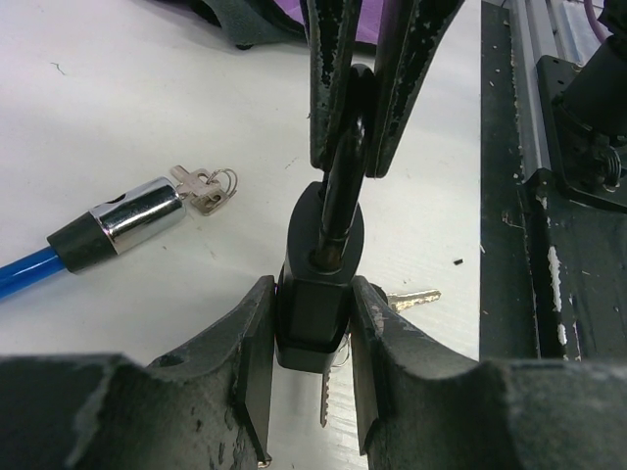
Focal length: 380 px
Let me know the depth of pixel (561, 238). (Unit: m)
~0.250m

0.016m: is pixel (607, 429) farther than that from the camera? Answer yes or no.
yes

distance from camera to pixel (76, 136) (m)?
~0.233m

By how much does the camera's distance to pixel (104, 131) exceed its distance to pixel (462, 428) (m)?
~0.207m

